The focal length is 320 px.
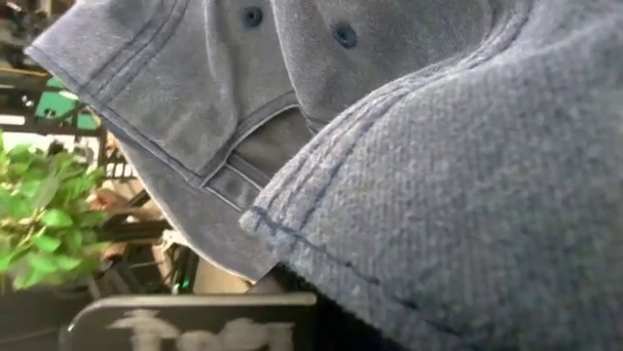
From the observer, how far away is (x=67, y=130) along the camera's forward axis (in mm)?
1855

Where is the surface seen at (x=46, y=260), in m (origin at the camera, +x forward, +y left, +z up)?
(0.430, 0.365, -0.119)

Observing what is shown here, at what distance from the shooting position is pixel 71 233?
44.7 cm

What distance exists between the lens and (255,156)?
0.580 feet

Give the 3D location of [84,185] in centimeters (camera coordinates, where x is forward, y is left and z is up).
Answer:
(47.1, 34.3, -1.7)

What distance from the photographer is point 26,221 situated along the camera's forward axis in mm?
419

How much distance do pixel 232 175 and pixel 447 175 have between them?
0.432 ft

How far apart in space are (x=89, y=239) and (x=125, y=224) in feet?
0.682

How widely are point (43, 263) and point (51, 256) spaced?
0.014 meters

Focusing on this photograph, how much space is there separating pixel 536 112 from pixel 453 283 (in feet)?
0.119

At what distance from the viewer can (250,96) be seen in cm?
17.5

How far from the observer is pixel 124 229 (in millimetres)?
667

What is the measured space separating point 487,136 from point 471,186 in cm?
1.1

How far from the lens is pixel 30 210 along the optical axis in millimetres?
419

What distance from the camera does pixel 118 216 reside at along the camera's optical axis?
66.3 centimetres

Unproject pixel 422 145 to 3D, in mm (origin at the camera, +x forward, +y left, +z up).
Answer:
(63, -22, 6)

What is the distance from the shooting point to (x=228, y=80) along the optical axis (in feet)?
0.564

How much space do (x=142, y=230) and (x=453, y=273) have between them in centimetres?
76.5
